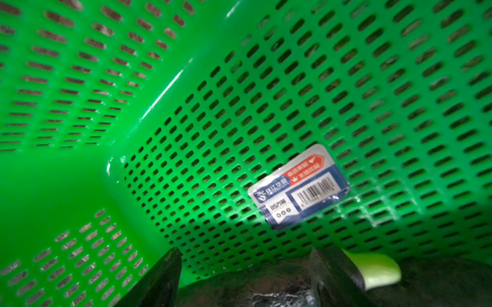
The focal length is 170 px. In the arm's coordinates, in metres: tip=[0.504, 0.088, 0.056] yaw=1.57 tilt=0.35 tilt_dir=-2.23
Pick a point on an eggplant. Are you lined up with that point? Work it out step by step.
Eggplant: at (266, 290)
Going straight down, the gripper lands at: (256, 222)
Error right in the picture ≈ 0.012 m
Error up in the picture ≈ -0.026 m
Picture right, in the arm's axes = (cos(yaw), sin(yaw)) = (cos(1.57), sin(1.57)) = (0.001, 1.000)
Picture up, in the arm's axes = (-sin(yaw), cos(yaw)) = (-1.000, 0.001)
Move = error right · picture right + error up · picture up = 0.012 · (0.001, 1.000) + (-0.026) · (-1.000, 0.001) = (0.026, 0.012) m
New position = tip + move = (0.504, 0.088) + (0.026, 0.012) = (0.530, 0.100) m
Distance to move = √(0.026² + 0.012²) = 0.029 m
Lined up (within 0.02 m)? 0.029 ≥ 0.02, so no
